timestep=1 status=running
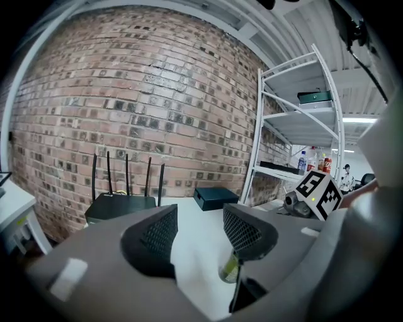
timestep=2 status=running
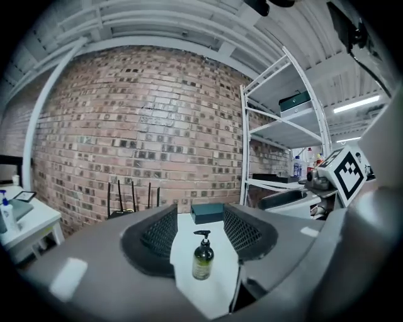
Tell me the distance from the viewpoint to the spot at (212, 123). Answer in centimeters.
about 73.6 cm
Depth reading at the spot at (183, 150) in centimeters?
about 65.1 cm
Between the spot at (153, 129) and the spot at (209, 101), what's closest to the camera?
the spot at (153, 129)
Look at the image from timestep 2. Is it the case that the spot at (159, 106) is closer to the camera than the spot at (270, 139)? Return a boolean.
true
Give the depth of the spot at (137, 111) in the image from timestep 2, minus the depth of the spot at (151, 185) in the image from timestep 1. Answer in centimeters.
8.3 cm
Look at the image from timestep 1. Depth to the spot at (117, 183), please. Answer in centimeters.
about 39.1 cm
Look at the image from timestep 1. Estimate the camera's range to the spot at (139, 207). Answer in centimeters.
about 29.7 cm
